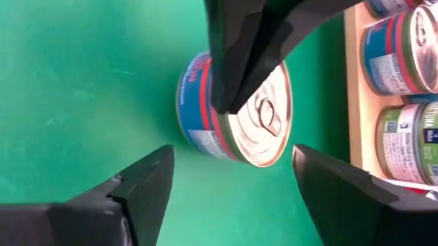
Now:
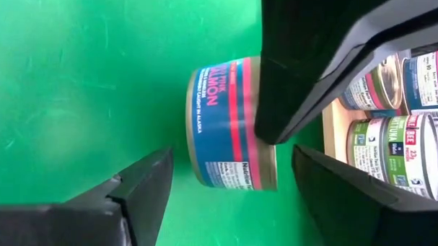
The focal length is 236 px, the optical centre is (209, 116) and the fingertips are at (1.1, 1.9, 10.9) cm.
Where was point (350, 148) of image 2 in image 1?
[379, 135]
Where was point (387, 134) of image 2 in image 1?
[422, 120]
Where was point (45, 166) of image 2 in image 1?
[73, 146]
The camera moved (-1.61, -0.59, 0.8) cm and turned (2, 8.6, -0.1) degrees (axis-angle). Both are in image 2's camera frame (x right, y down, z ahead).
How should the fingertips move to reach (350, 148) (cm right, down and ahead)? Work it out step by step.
In image 1: (379, 135)
Lens distortion: small
Corrected for the turn = (379, 135) rotated by (-2, -8.6, 0.1) degrees = (331, 142)
Parallax in x = 331 - 350 = -19 px
Pixels from centre = 331 - 209 = 122 px
Depth = (focal length * move right - pixels from centre * move ahead) / parallax = (236 * (-1.61) - 122 * 0.8) / (-19) = (-379.96 - 97.6) / (-19) = -477.56 / (-19) = 25.1 cm
Right of the camera = (x - centre x) * depth / focal length = (350 - 209) * 25.1 / 236 = 15.0 cm
Down from the camera = (y - centre y) * depth / focal length = (148 - 116) * 25.1 / 236 = 3.4 cm
From the fingertips = (right, down, depth) - fingertips = (15.0, 3.4, 25.1) - (1.1, 1.9, 10.9) = (13.9, 1.5, 14.2) cm
Is that point where the fingertips would close? no
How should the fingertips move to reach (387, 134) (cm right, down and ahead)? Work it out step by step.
In image 1: (422, 120)
Lens distortion: small
Corrected for the turn = (422, 120) rotated by (-2, -8.6, 0.1) degrees = (365, 128)
Parallax in x = 365 - 387 = -22 px
Pixels from centre = 365 - 209 = 156 px
Depth = (focal length * move right - pixels from centre * move ahead) / parallax = (236 * (-1.61) - 156 * 0.8) / (-22) = (-379.96 - 124.8) / (-22) = -504.76 / (-22) = 22.9 cm
Right of the camera ≈ 17.5 cm
Down from the camera ≈ 1.8 cm
From the fingertips = (right, down, depth) - fingertips = (17.5, 1.8, 22.9) - (1.1, 1.9, 10.9) = (16.4, -0.1, 12.0) cm
Is that point where the fingertips would close? no
